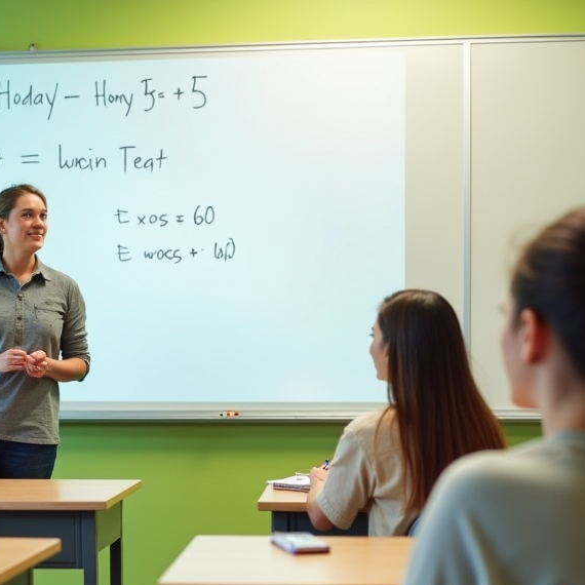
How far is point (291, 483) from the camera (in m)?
3.22
